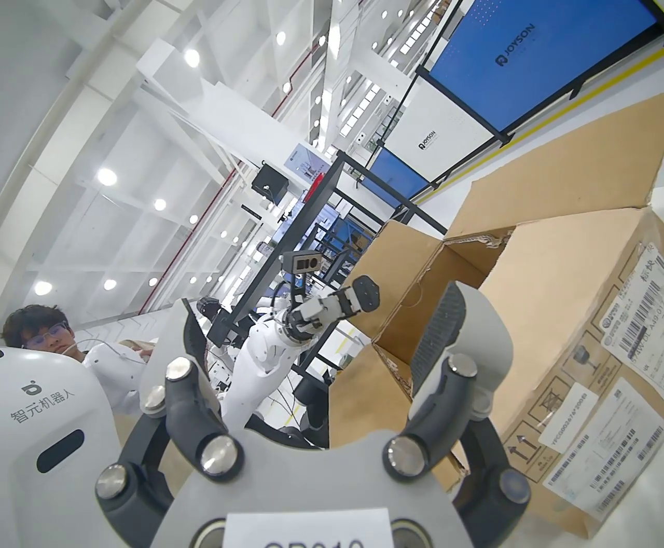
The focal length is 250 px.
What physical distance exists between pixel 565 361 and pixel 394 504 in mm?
194

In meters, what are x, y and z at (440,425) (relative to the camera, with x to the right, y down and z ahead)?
(0.029, 0.040, 0.062)

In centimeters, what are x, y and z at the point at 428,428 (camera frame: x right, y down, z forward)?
(2.6, 4.0, 6.2)

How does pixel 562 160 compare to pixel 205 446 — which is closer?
pixel 205 446

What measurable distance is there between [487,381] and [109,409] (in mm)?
505

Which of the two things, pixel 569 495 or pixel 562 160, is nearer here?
pixel 569 495

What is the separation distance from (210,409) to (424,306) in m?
0.473

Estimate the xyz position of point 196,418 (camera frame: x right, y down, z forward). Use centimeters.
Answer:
(-3.4, 4.0, 6.6)

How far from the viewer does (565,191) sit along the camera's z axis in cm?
23.9

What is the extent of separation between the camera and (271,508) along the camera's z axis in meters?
0.049

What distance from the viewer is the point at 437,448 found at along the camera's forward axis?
5.9 cm

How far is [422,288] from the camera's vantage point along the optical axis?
0.485 m

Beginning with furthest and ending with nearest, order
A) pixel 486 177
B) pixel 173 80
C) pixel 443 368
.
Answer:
pixel 173 80 → pixel 486 177 → pixel 443 368

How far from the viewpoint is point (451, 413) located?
6.4 cm

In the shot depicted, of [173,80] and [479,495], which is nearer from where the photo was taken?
[479,495]

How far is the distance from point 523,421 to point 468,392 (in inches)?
6.32

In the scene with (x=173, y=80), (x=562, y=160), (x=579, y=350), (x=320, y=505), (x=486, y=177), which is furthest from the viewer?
(x=173, y=80)

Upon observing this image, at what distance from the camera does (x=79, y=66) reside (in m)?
3.077

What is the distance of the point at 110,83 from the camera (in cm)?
321.9

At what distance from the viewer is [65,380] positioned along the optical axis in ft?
1.022

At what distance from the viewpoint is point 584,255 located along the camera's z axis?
7.35 inches

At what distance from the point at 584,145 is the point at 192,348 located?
0.388 metres

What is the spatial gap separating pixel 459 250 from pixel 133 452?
0.497 meters
